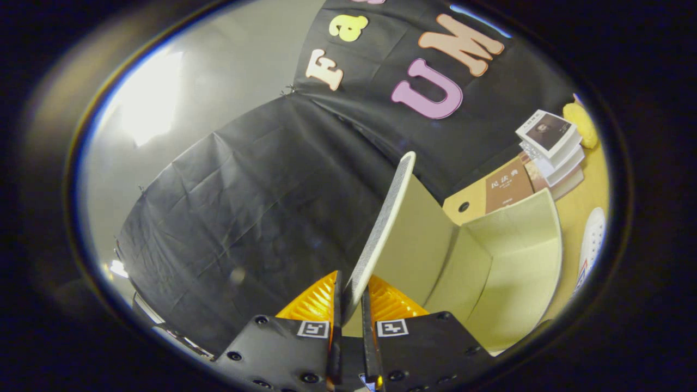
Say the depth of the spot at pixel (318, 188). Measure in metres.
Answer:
0.833 m
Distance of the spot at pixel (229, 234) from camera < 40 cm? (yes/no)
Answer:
no
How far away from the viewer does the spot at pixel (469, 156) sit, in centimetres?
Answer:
78.1 cm
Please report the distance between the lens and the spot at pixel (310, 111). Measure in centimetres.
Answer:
107.4 cm
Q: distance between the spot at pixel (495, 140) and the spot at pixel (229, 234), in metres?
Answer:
1.339 m
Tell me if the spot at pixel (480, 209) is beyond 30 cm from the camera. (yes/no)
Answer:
yes
